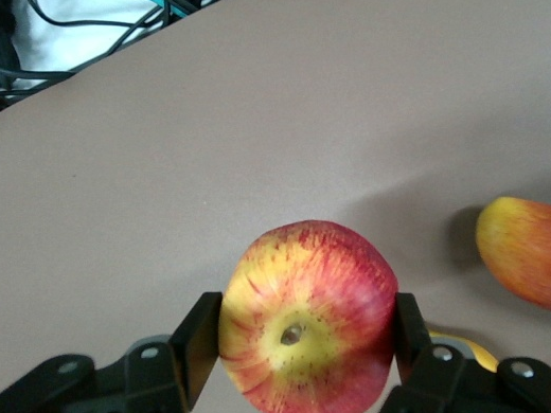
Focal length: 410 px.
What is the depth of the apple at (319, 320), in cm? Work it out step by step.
Actual size ≈ 6.0 cm
Edges: (219, 315), (392, 325)
Size in pixels = √((392 − 219)² + (325 − 315)²) = 173 px
Depth = focal length × actual size ÷ size in pixels = 410 × 6.0 ÷ 173 = 14.2 cm
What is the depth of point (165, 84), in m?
0.335
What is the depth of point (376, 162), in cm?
30.3
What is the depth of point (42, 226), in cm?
34.7
